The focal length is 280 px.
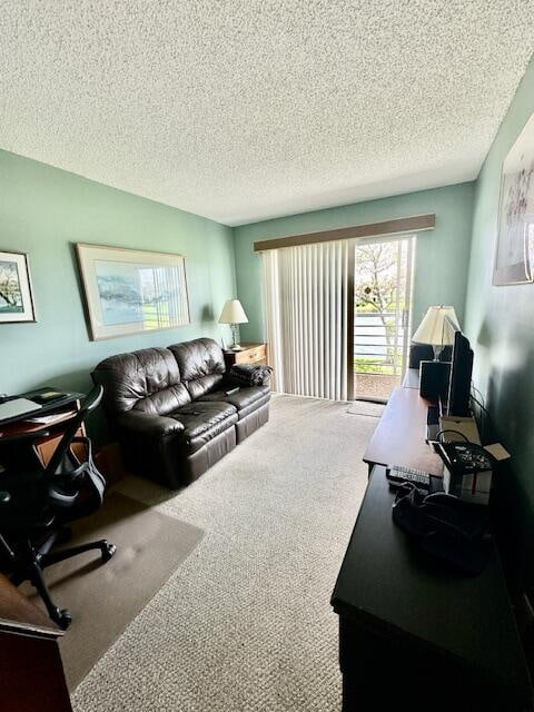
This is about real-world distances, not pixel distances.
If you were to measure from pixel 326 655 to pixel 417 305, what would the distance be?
3182 mm

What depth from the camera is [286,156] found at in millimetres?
2184

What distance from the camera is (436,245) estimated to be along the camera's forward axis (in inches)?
120

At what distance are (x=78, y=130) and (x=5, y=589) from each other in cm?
229

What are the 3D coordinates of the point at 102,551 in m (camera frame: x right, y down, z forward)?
(-0.94, 1.12, 1.61)

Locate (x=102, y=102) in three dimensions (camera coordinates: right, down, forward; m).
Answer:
(-0.87, -1.35, 1.49)

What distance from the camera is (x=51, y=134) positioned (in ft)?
5.75

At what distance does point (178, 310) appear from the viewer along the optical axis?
11.1ft

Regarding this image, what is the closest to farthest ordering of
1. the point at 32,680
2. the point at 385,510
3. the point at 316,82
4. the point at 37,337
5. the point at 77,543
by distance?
1. the point at 32,680
2. the point at 385,510
3. the point at 316,82
4. the point at 77,543
5. the point at 37,337

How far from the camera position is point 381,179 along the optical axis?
2709 millimetres

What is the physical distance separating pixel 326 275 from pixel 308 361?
46.8 inches

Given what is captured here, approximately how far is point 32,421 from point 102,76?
1.93m

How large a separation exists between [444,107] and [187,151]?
167 centimetres

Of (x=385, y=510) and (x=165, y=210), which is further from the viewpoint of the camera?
(x=165, y=210)

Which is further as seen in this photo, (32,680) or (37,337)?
(37,337)

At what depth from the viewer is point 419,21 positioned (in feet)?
3.66

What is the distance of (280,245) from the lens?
148 inches

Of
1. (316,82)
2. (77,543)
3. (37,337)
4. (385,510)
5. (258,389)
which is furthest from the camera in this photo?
(258,389)

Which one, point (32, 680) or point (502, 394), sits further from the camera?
point (502, 394)

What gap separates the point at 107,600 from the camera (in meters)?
1.38

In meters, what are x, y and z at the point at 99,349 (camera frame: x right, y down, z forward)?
(-1.57, -0.06, 2.62)

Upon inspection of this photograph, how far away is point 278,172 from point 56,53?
166cm

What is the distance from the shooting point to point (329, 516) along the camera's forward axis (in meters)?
1.86
